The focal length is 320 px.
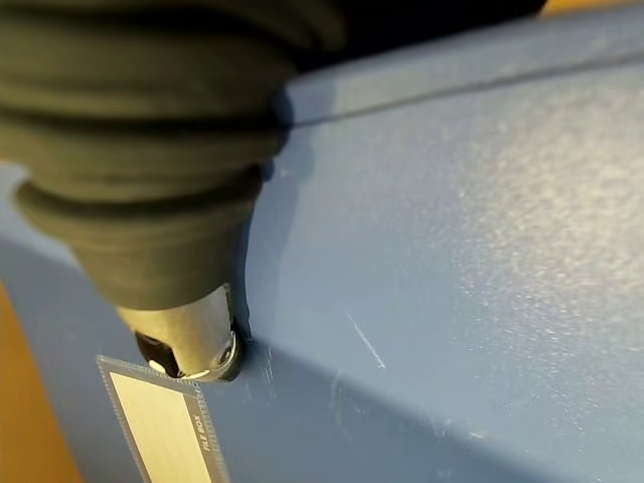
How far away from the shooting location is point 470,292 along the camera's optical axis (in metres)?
0.088

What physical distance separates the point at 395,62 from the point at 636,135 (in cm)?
4.5

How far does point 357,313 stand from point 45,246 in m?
0.149

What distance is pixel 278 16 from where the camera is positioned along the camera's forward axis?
6.4cm

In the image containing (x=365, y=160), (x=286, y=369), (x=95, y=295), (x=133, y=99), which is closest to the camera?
(x=133, y=99)

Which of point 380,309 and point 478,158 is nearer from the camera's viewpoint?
point 478,158

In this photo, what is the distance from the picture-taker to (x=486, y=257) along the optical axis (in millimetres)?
71

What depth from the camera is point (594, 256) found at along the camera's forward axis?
0.205 feet

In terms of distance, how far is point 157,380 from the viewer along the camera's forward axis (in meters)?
0.147

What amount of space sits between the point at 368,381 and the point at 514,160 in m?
0.076

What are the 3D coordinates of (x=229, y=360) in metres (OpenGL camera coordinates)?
(-0.029, -0.039, -0.120)

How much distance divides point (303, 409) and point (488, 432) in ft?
0.209

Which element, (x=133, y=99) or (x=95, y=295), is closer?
(x=133, y=99)

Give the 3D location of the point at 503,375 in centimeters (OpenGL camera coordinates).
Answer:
(5.1, -3.1, -8.2)

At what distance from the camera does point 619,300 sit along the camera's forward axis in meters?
0.062

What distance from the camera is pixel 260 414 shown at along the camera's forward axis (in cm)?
13.5

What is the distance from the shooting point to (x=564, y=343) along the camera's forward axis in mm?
74

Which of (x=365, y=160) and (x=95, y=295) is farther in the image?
(x=95, y=295)

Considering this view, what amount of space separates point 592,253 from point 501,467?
74 mm

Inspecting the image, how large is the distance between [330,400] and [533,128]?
4.03 inches

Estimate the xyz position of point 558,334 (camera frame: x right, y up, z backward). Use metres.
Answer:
(0.058, -0.018, -0.073)

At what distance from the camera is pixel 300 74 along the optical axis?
70 millimetres

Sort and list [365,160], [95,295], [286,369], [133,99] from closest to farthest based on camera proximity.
[133,99], [365,160], [286,369], [95,295]
